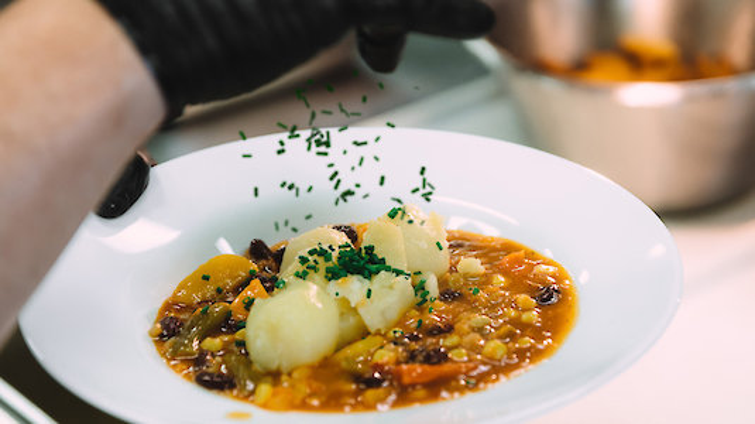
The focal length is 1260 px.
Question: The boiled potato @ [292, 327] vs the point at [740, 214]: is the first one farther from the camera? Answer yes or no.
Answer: no

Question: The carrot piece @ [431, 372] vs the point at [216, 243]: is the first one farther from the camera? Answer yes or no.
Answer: no

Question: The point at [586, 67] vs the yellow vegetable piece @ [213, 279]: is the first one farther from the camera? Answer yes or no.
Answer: yes

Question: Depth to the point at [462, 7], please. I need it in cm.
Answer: around 53 cm

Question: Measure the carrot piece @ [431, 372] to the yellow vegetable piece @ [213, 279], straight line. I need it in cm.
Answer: around 13 cm

